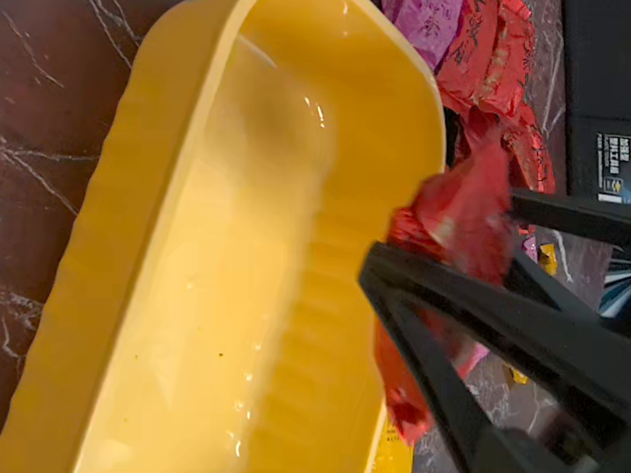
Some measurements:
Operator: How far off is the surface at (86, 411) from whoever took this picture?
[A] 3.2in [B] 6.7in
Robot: [B] 6.7in
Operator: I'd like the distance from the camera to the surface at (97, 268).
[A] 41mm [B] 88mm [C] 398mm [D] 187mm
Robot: [D] 187mm
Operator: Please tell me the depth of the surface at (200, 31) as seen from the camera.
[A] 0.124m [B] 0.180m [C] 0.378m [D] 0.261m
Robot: [B] 0.180m
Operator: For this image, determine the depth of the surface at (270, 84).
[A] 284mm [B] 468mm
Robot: [A] 284mm
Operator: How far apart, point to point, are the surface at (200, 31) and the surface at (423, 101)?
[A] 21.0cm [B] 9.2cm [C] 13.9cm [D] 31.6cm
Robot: [C] 13.9cm
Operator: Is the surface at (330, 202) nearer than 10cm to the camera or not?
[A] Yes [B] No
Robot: [B] No
